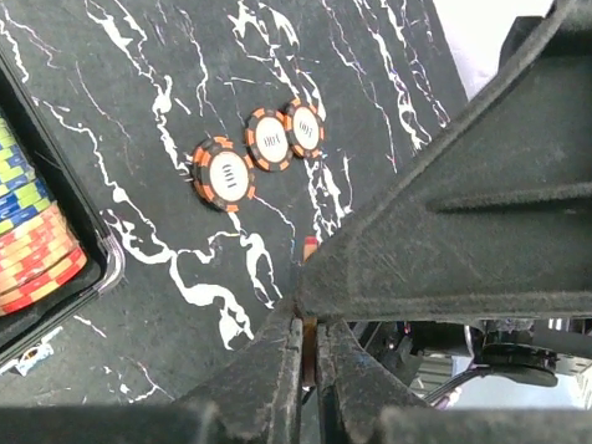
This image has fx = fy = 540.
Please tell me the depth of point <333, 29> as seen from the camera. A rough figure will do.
40 centimetres.

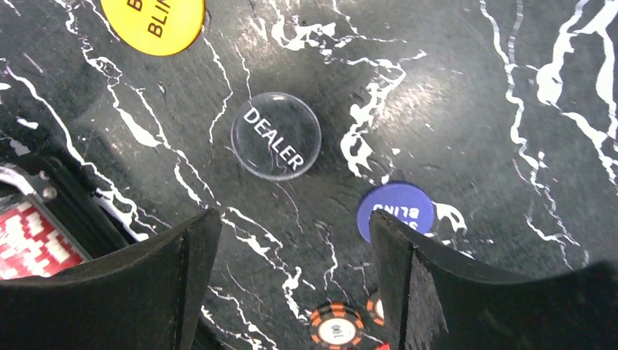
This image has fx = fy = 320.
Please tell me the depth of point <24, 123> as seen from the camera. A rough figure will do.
18 centimetres.

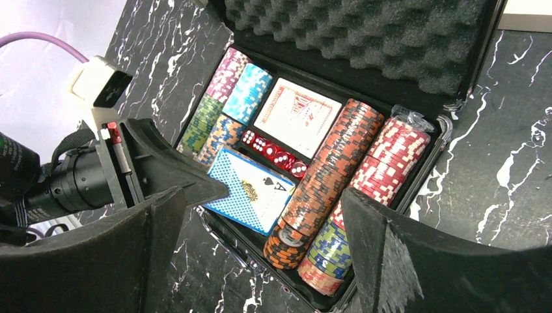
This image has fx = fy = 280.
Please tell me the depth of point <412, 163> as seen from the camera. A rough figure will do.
24 centimetres.

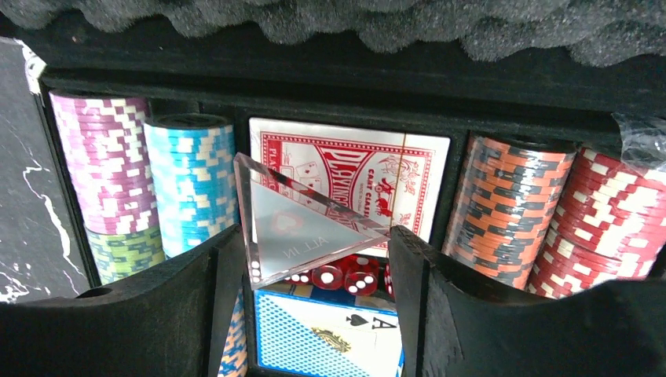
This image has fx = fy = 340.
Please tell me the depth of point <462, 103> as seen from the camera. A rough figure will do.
13 centimetres.

